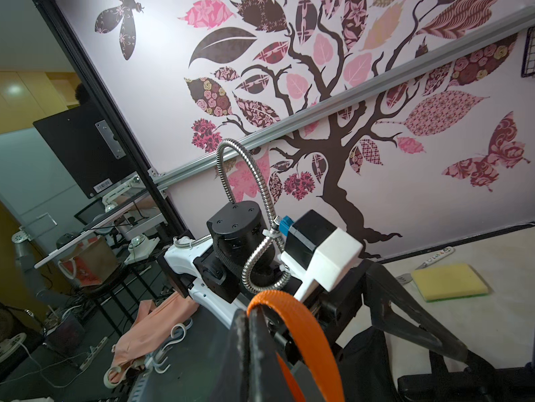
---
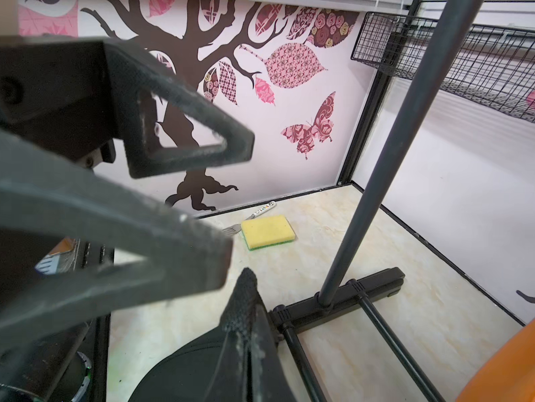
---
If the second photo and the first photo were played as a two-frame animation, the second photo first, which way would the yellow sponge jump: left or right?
right
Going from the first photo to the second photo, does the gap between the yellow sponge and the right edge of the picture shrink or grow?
grow
